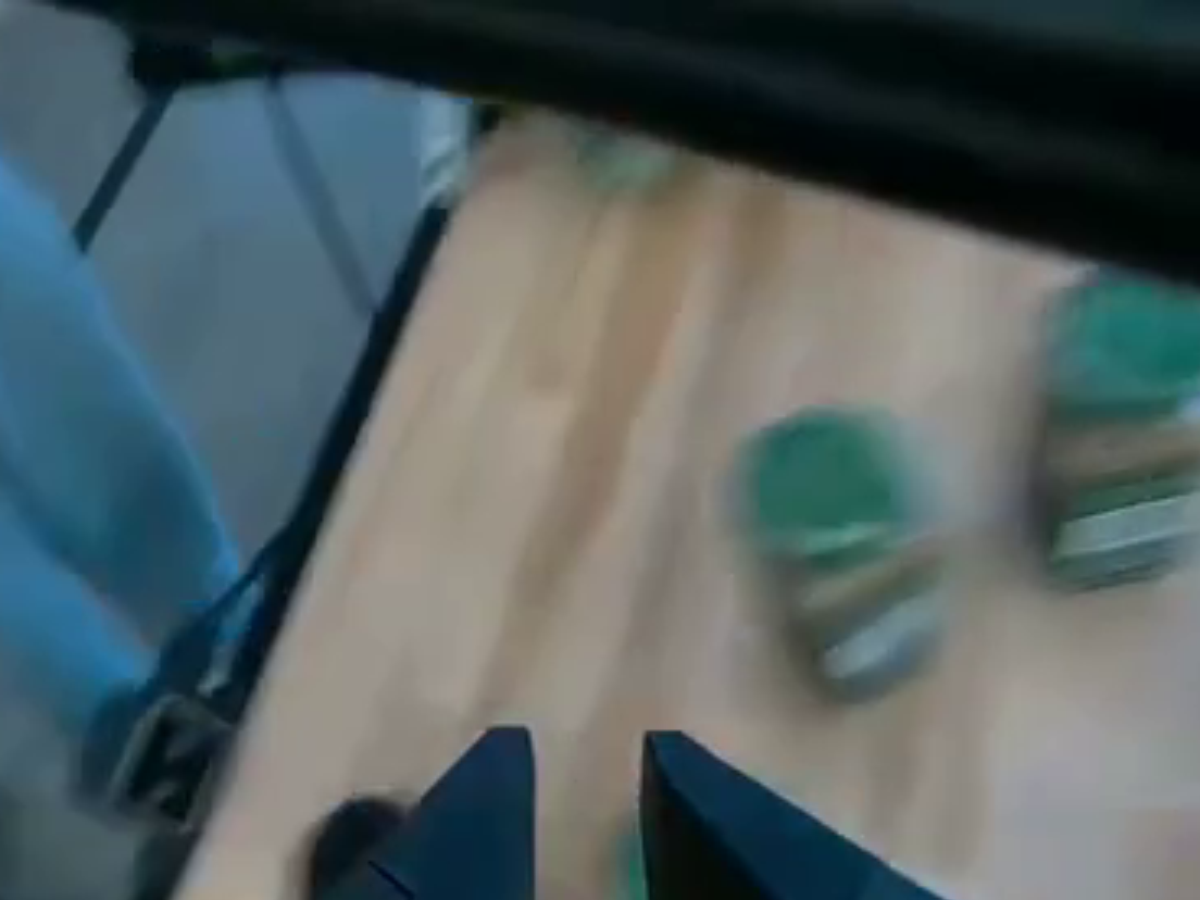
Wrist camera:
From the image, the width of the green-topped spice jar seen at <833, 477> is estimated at 4.4 centimeters.
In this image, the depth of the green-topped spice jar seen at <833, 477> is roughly 27.0 centimeters.
